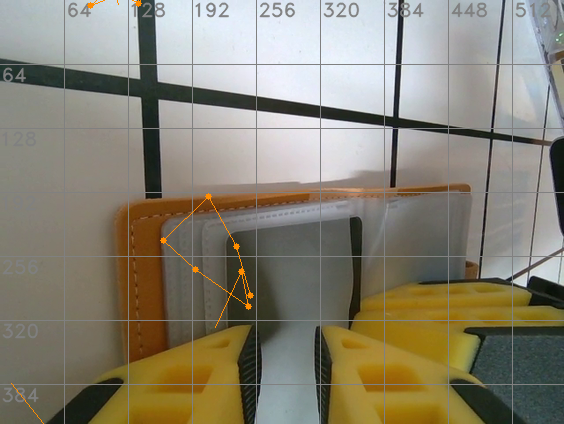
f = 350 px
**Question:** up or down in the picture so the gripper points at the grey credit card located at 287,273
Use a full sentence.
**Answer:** To aim directly at the grey credit card located at 287,273, the end effector must shift, in its own camera frame, up.

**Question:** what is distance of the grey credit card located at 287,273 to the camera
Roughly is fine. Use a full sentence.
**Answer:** The z-distance from the camera to the grey credit card located at 287,273 is 10 centimeters.

